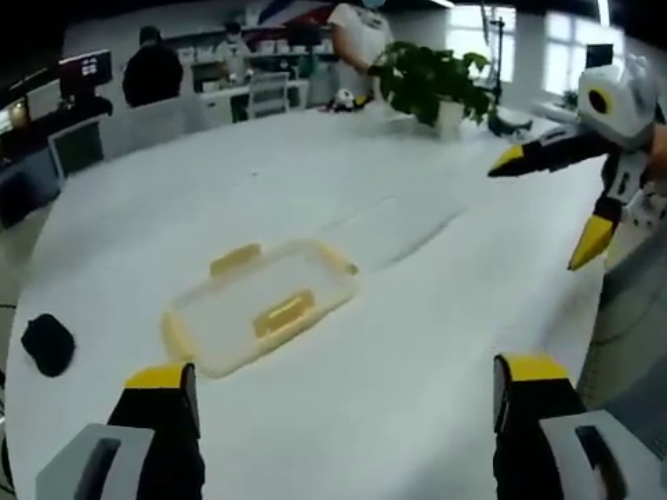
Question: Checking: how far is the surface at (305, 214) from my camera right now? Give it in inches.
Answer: 16.4 in

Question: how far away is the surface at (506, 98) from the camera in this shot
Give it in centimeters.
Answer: 383.7 cm

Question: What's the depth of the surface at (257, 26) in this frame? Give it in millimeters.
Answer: 3434 mm

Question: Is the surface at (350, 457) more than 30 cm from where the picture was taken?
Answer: no

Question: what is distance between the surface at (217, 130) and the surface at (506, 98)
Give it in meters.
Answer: 4.885 m

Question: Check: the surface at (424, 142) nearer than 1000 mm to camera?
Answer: yes

